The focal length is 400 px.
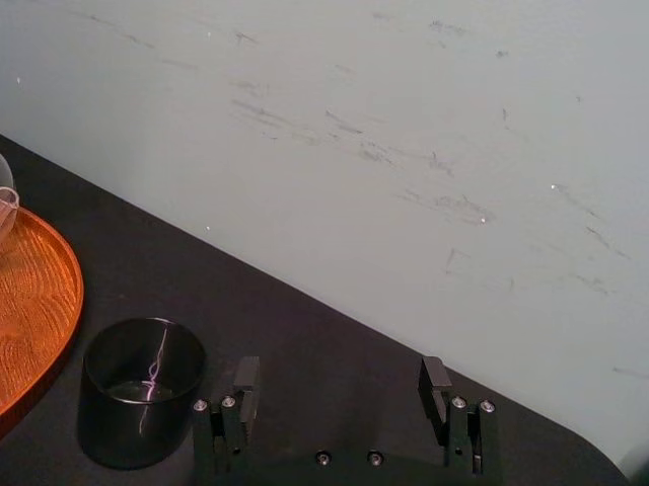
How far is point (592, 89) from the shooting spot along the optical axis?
30.9 centimetres

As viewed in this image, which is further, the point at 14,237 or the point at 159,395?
the point at 14,237

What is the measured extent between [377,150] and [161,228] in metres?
0.255

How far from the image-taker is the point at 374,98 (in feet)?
1.181

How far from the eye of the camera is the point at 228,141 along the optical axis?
41.6 cm

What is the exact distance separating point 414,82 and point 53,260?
0.348 meters

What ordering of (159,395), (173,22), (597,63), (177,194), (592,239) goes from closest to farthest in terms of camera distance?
(159,395) → (597,63) → (592,239) → (173,22) → (177,194)

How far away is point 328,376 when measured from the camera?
341 millimetres

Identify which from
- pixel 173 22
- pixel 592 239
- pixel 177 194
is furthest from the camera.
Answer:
pixel 177 194

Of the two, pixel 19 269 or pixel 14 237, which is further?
pixel 14 237

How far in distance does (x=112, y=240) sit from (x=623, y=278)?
0.480 m

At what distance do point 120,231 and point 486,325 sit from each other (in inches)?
15.29

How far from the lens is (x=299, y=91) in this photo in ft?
1.241

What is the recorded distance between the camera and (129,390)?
0.263 m

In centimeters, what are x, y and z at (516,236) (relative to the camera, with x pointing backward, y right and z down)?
(-36.2, 17.3, -1.2)

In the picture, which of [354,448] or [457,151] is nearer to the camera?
[354,448]

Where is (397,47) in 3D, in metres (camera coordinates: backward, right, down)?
(-0.341, 0.060, -0.174)

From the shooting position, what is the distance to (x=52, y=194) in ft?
1.412

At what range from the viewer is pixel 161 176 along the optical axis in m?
0.456

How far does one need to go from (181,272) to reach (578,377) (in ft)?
1.321

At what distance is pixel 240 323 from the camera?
1.179 ft

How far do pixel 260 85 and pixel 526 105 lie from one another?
0.791ft

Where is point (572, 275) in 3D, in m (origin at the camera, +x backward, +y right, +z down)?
(-0.359, 0.222, 0.024)
